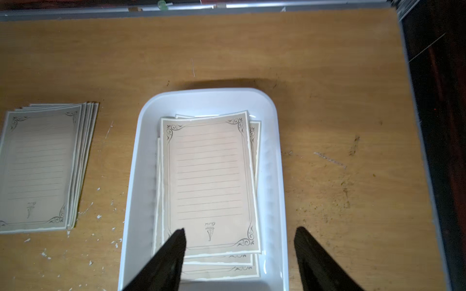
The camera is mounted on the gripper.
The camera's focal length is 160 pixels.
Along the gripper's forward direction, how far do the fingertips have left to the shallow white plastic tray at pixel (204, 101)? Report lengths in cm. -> 25.4 cm
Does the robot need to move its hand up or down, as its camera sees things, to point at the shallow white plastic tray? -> up
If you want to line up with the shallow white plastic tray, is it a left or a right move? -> left
